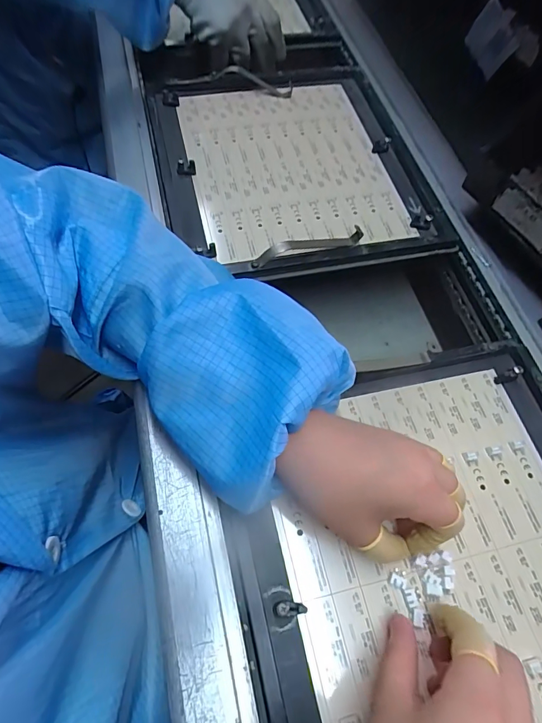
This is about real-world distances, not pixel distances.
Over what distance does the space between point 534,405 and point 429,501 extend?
16.6cm

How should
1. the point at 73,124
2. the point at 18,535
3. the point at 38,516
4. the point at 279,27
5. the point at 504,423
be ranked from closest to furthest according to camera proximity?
the point at 18,535 < the point at 38,516 < the point at 504,423 < the point at 279,27 < the point at 73,124

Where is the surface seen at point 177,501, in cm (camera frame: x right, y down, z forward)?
(-6.5, 9.6, 27.2)

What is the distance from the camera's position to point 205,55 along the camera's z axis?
0.58 meters

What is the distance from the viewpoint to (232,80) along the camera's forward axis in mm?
537

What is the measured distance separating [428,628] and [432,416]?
5.82 inches

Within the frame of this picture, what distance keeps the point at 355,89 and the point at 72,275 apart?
1.578ft

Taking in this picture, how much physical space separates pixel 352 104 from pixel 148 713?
0.72 metres

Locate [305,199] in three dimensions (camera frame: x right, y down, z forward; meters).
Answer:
(0.036, -0.171, 0.438)

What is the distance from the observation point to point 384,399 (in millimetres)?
330

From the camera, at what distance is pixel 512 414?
1.083 ft

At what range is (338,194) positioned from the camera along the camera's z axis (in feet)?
1.46

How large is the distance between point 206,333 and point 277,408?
0.228ft

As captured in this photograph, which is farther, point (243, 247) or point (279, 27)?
point (279, 27)

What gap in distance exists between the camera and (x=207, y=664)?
0.23 meters

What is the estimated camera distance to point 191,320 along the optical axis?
24.8 centimetres

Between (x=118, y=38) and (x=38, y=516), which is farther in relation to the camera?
(x=118, y=38)

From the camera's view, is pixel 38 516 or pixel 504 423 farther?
pixel 504 423

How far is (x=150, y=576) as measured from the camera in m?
0.39

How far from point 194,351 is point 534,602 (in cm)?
27.8

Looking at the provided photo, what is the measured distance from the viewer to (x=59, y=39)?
0.50m

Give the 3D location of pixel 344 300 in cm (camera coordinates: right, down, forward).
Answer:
(8.5, -7.0, 47.8)

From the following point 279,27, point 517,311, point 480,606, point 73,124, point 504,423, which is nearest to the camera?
point 480,606
